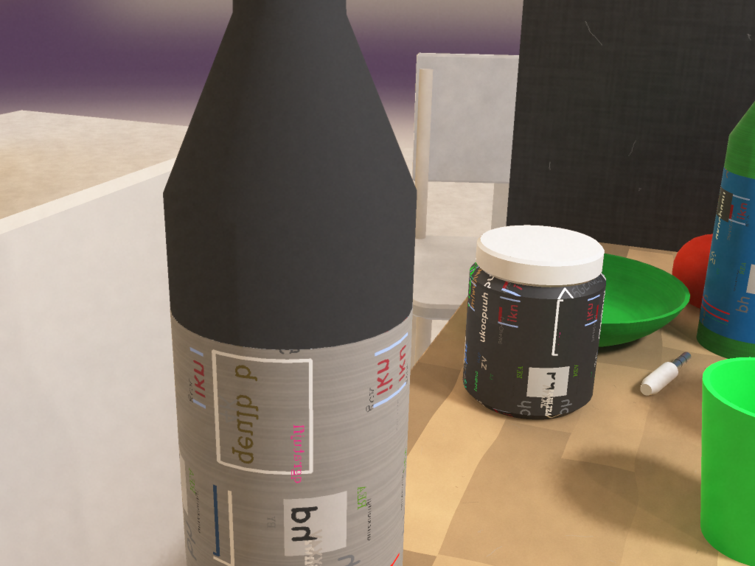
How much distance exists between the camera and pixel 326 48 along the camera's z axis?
9.30 inches

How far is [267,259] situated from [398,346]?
53mm

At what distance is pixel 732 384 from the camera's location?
417mm

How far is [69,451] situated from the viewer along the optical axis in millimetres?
545

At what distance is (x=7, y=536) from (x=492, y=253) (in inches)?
12.61

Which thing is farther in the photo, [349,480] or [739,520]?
[739,520]

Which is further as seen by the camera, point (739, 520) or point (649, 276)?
point (649, 276)

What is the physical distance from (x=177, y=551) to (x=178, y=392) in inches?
18.35

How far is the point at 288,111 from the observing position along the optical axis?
0.23 m

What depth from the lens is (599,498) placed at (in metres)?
0.44

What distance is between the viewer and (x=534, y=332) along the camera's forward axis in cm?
49.0

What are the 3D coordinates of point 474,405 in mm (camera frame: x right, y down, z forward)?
(58, 74, 530)

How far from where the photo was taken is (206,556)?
0.916 feet

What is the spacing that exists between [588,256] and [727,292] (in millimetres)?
156

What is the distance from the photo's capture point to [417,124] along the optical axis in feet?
6.00

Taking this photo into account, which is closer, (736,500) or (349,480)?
(349,480)

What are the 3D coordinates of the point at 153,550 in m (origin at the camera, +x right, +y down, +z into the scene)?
(-0.168, 0.201, 0.658)
